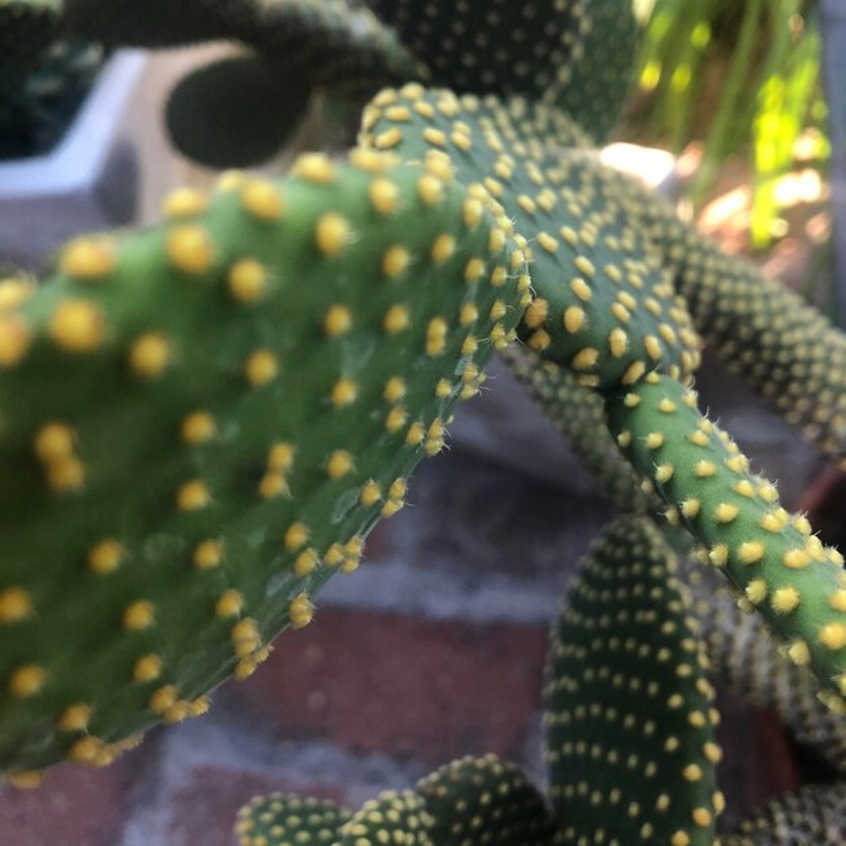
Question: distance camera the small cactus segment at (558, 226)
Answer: 0.261 metres

